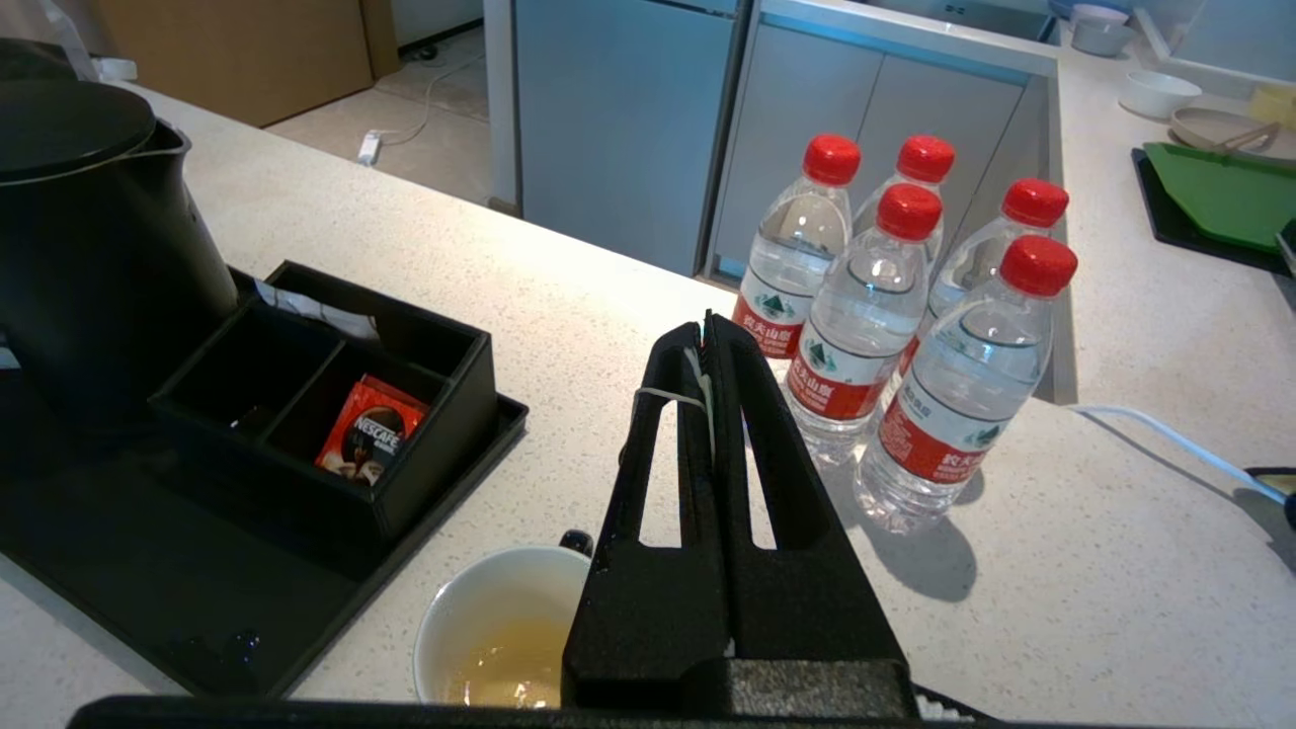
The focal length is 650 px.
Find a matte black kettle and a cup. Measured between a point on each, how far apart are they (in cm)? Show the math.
Matte black kettle: at (118, 295), depth ≈ 38.9 cm
Cup: at (501, 611), depth ≈ 30.3 cm
Offset in the image plane ≈ 29.5 cm
Depth offset = 38.9 - 30.3 = 8.6 cm
Distance = √(offset in the image plane² + depth offset²) = √(29.5² + 8.6²) = 30.7 cm
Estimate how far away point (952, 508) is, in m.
0.453
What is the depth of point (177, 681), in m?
0.326
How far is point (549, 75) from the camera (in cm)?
167.4
